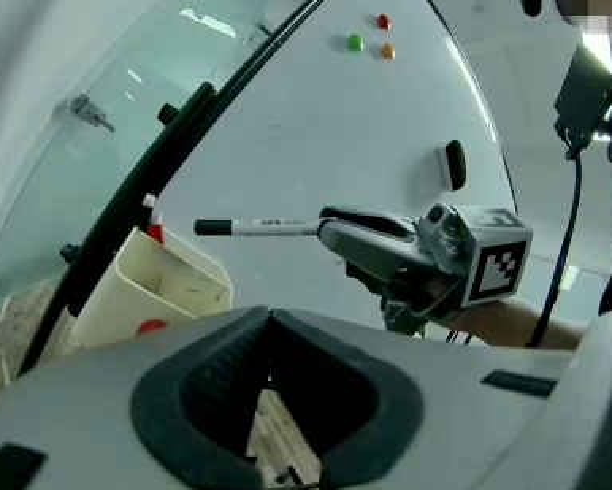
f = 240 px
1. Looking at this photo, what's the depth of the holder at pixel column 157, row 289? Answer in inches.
8.5 inches.
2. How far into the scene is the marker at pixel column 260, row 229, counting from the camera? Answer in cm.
22.3 centimeters.
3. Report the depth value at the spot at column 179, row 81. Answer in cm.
100.2 centimeters.
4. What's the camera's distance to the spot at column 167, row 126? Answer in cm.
20.4 centimeters.
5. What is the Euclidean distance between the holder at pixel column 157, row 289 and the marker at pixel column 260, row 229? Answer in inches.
4.8 inches.
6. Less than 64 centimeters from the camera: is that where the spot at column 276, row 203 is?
Yes.
